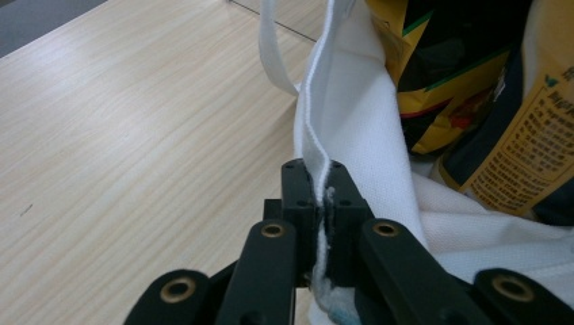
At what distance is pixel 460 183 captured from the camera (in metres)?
0.135

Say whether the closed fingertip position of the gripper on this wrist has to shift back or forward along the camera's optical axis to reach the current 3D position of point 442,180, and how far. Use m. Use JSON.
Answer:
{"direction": "forward", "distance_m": 0.036}

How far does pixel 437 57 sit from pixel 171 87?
0.201 meters

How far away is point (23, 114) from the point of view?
0.248m

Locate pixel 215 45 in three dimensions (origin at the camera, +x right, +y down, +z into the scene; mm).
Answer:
(-65, -108, 268)

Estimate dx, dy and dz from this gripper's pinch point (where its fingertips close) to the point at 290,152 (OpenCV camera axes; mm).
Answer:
(-7, -15, 83)

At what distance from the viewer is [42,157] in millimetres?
219

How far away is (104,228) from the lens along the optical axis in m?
0.182

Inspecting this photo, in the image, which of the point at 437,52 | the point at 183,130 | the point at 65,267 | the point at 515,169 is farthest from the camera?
the point at 183,130

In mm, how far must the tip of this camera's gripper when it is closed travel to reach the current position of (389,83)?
62

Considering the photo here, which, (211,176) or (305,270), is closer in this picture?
(305,270)

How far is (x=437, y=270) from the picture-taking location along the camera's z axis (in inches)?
2.28

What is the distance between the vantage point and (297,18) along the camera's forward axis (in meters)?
0.273

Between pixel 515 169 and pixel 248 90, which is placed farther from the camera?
pixel 248 90

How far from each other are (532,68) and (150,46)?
0.292 m

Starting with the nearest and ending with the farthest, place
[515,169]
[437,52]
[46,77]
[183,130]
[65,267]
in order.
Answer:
[515,169]
[437,52]
[65,267]
[183,130]
[46,77]

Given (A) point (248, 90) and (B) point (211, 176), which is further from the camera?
(A) point (248, 90)

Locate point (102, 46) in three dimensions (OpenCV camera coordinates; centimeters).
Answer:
(-18.2, -11.5, 28.8)

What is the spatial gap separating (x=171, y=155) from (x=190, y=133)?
2.1cm

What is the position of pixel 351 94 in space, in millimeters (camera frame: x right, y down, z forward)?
(31, -33, 143)

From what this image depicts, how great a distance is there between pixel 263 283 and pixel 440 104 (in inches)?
4.99

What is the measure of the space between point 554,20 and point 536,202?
0.222 ft

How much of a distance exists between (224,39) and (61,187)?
177 mm

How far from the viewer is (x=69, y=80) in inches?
10.45

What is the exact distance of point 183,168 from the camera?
7.84 inches

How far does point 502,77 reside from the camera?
4.03 inches

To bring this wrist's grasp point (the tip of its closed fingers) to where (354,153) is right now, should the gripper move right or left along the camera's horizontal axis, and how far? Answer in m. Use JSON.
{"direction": "right", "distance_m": 0.021}
